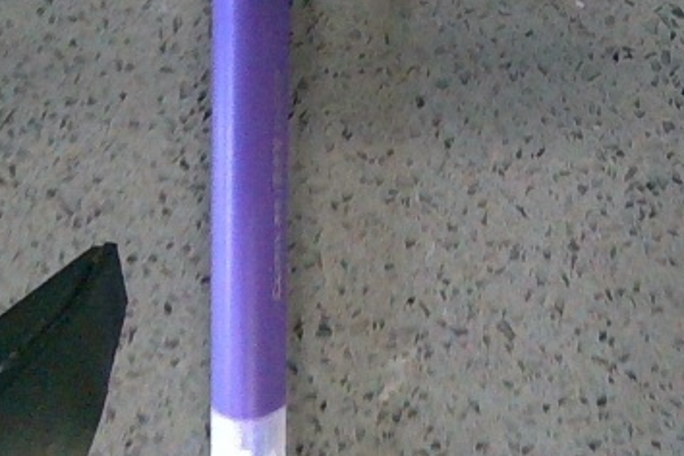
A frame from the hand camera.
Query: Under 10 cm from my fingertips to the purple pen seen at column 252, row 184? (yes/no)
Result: yes
